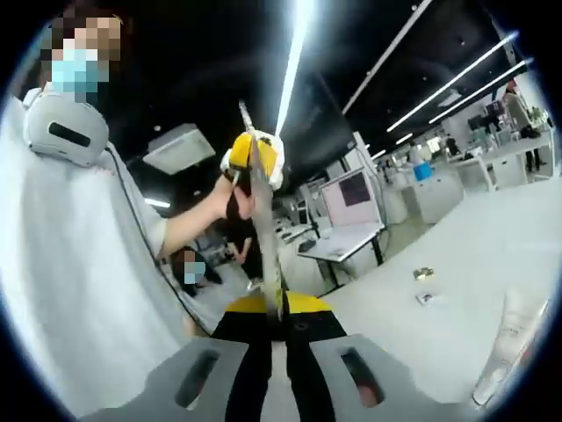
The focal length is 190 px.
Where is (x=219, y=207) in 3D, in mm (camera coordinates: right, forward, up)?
(-101, 310, 7)

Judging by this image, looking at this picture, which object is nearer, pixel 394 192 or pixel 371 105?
pixel 394 192

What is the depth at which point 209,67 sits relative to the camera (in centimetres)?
163.8

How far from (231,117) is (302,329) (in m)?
3.138

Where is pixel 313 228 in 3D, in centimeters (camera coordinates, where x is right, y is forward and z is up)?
(31.3, 159.9, -14.1)

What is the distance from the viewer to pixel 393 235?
280.6 centimetres

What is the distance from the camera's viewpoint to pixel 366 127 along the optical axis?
4.455m

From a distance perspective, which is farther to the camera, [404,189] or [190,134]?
[404,189]

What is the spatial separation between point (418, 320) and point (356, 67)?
11.553ft

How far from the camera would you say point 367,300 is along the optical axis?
0.449m

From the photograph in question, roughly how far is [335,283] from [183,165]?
3040mm

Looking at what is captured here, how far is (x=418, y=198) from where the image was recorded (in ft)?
7.904

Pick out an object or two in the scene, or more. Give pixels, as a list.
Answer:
- bench (456,298)

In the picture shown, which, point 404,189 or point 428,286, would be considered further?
point 404,189

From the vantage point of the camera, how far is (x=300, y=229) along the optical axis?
1607mm

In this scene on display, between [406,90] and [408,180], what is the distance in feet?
7.837

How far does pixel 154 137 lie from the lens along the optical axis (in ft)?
7.674

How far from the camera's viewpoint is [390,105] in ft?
11.534
